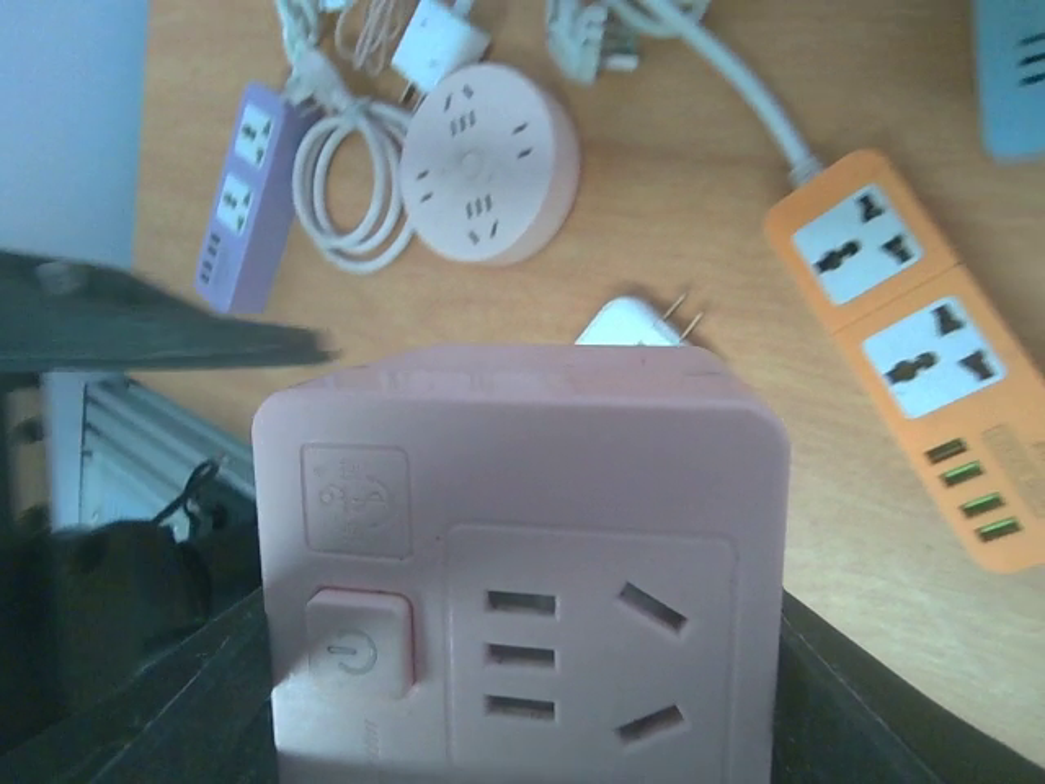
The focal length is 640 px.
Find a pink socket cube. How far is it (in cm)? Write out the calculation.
Location: (524, 556)
Endpoints: (262, 564), (782, 564)
Apparent size = 782 - 262 = 520 px
True size ≈ 5.9 cm
Distance from the camera = focal length × true size / apparent size = 640 × 5.9 / 520 = 7.3 cm
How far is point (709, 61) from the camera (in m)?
0.292
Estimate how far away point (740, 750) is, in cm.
7.1
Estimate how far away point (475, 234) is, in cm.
33.7
